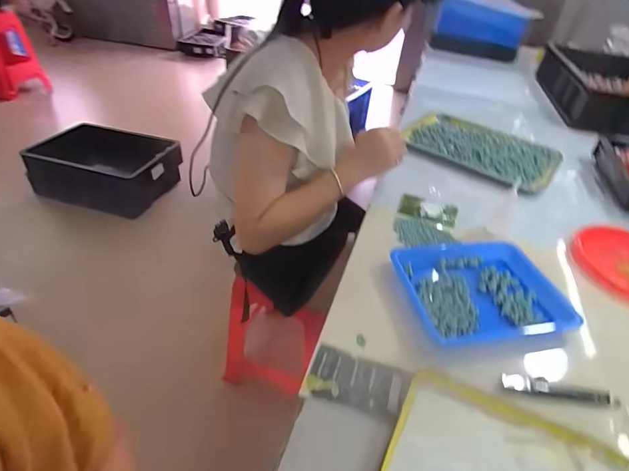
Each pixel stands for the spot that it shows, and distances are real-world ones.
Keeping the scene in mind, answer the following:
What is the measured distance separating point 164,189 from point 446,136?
5.217 feet

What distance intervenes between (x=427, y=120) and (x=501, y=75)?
84.3 cm

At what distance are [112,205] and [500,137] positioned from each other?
1.93 meters

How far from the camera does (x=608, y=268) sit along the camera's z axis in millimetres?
583

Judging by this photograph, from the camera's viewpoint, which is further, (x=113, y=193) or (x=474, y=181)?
(x=113, y=193)

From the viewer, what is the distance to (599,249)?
60.2 centimetres

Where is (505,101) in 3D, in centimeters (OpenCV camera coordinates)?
(83.1, -58.4, 161.4)

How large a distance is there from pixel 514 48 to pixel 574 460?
1921 mm

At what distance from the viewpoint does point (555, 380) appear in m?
0.42

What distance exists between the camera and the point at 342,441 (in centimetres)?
37.0

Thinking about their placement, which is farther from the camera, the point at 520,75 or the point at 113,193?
the point at 113,193

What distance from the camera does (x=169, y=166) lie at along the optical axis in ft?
6.56

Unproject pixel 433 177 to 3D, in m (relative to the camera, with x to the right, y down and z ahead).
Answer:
(0.281, -0.137, 0.880)

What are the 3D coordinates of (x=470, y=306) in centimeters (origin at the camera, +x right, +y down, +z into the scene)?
(21.0, 9.6, 49.9)

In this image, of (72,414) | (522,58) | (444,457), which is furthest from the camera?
(522,58)

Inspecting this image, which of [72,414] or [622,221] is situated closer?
[72,414]

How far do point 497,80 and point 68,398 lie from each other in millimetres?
1805

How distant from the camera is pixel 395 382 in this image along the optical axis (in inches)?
16.32

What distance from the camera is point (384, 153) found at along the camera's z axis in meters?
0.65

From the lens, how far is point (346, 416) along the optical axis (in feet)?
1.25

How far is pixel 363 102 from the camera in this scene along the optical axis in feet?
7.80

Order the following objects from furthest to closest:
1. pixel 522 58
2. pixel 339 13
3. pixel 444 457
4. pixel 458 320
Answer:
pixel 522 58, pixel 339 13, pixel 458 320, pixel 444 457

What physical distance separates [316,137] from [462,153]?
1.217 feet
